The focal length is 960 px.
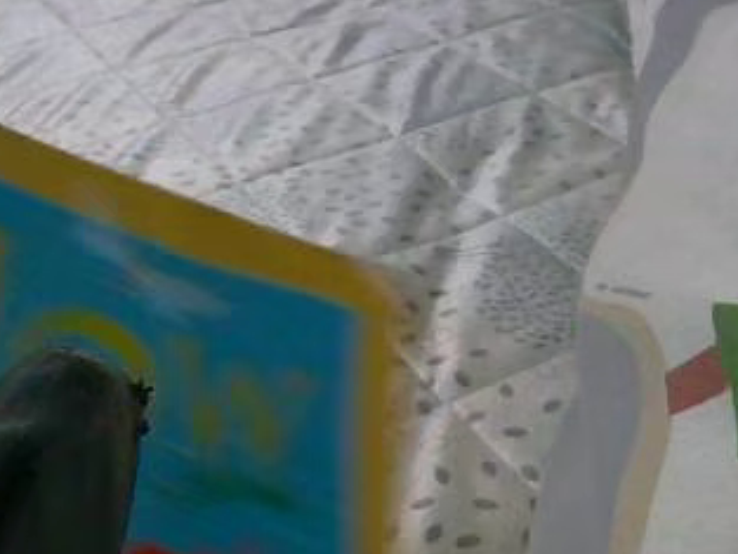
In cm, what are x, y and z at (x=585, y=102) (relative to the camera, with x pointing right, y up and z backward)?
(13.1, 10.4, -59.2)

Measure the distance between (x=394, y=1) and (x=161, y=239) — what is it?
21.44 inches

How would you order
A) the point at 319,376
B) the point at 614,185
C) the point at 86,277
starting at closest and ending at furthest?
the point at 86,277 < the point at 319,376 < the point at 614,185

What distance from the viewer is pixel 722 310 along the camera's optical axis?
0.695 ft

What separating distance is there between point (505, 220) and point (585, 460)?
0.272 m

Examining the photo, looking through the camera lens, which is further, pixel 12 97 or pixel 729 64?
pixel 12 97

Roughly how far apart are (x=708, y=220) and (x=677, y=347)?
0.045 metres

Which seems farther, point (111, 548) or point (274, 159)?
point (274, 159)

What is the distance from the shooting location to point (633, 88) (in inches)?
23.82

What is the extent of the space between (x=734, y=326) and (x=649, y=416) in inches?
1.05

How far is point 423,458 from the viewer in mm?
364

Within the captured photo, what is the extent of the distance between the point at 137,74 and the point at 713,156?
0.498 m

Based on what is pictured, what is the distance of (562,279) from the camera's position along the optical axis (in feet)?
1.476

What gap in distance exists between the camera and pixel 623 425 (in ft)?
0.726

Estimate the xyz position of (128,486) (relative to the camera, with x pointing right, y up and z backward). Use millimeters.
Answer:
(-25, -22, -99)

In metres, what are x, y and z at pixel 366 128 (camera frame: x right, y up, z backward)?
(-0.001, 0.087, -0.587)

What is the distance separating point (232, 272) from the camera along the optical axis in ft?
0.863

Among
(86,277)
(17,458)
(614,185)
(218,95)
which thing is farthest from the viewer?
(218,95)

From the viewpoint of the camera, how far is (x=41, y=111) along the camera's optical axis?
25.39 inches

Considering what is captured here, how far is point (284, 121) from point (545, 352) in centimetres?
26.2

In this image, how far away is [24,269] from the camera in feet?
0.738

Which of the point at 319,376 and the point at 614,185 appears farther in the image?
the point at 614,185

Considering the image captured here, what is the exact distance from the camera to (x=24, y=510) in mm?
69
